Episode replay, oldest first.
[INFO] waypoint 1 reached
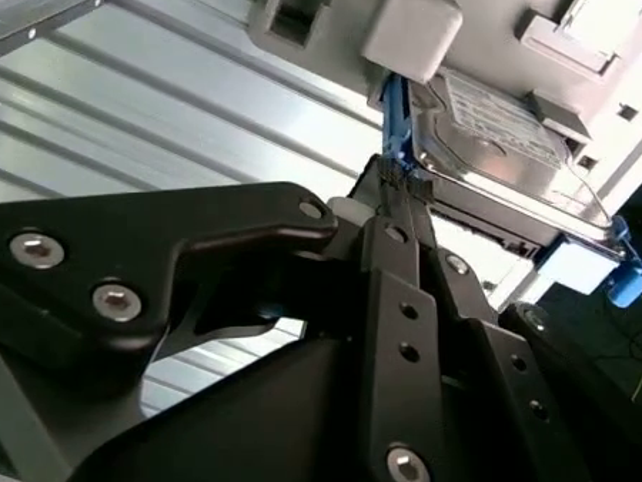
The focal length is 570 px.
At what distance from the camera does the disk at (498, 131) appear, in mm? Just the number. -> 263
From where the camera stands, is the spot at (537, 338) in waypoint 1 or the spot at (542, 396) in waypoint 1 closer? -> spot at (542, 396) in waypoint 1
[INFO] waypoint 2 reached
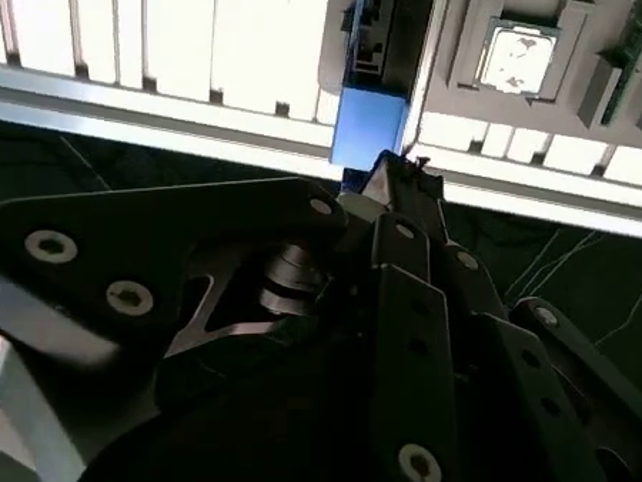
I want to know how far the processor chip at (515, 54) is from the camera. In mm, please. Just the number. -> 286
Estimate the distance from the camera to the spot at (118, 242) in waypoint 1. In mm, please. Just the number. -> 82
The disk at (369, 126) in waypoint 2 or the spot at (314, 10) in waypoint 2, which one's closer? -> disk at (369, 126) in waypoint 2
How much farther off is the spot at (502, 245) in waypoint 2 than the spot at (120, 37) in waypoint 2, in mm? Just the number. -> 1004
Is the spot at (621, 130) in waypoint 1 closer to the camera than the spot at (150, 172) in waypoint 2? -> Yep
